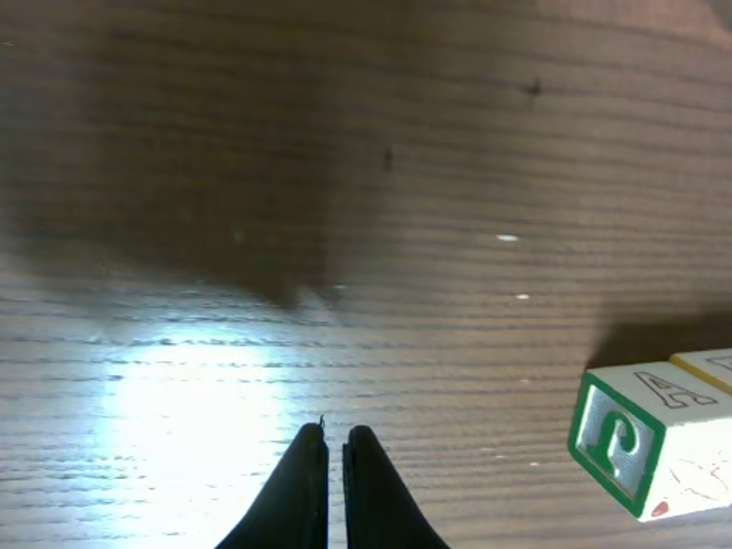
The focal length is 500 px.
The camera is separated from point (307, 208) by 0.111 metres.
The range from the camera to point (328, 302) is 0.120 metres.
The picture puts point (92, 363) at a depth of 0.108 metres.
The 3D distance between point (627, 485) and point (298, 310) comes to 0.101 metres.
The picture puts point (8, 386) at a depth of 0.104 metres.
